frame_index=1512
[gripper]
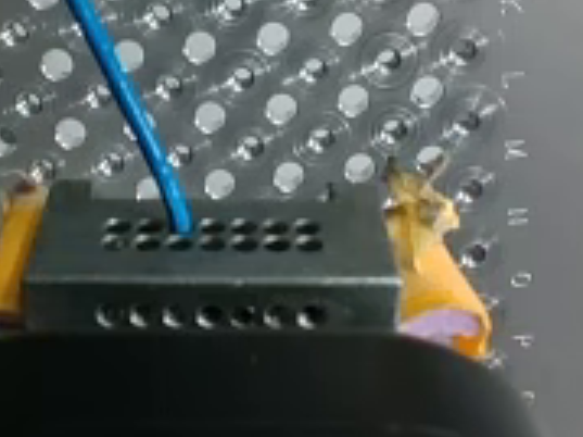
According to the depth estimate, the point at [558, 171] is 0.309 m from the camera.
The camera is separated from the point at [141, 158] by 0.304 m.
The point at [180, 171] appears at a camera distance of 0.306 m.
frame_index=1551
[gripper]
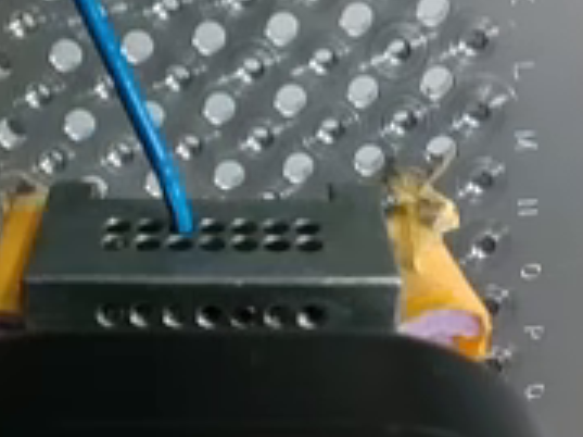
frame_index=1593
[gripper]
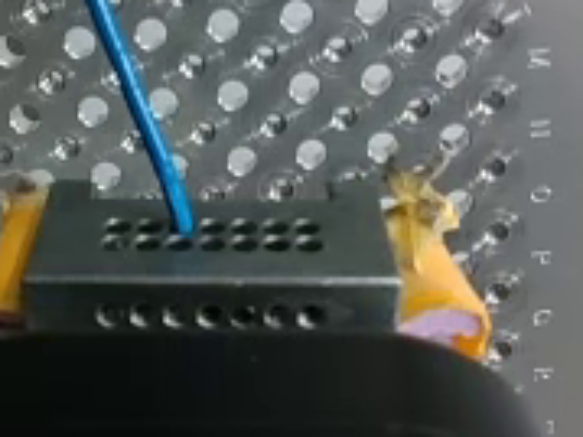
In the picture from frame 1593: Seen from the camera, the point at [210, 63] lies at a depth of 0.295 m.
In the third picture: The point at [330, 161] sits 0.309 m from the camera.
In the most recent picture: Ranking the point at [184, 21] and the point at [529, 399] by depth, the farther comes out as the point at [529, 399].
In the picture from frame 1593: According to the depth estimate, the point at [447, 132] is 0.305 m from the camera.
